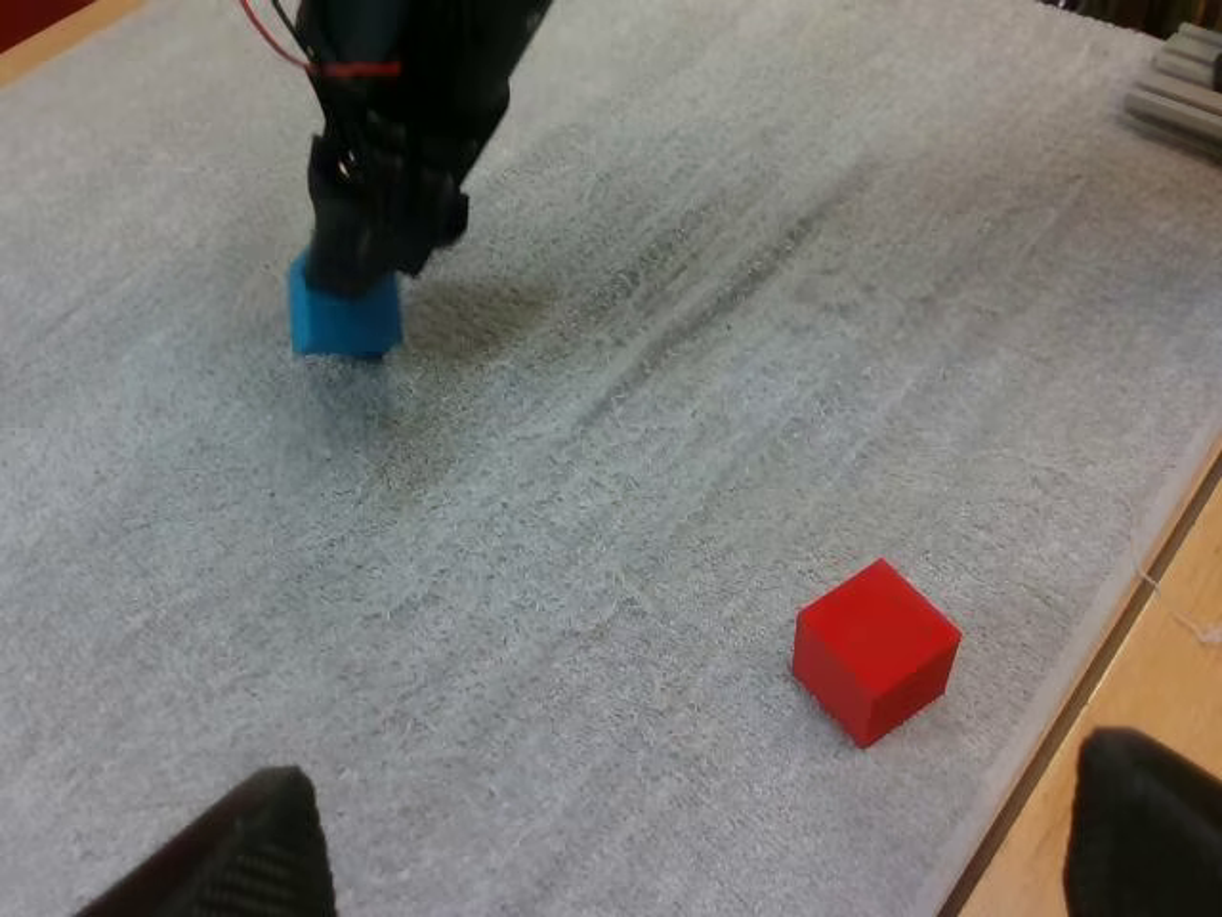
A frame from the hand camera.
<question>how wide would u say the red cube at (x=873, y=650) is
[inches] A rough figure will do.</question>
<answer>2 in</answer>
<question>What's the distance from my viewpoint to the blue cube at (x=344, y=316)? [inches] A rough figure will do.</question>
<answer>20 in</answer>
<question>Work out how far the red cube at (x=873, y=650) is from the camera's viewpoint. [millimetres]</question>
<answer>385 mm</answer>
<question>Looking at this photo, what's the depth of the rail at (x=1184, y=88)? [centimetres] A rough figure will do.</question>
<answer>60 cm</answer>
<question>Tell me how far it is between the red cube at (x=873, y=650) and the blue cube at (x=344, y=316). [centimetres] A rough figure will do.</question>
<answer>26 cm</answer>
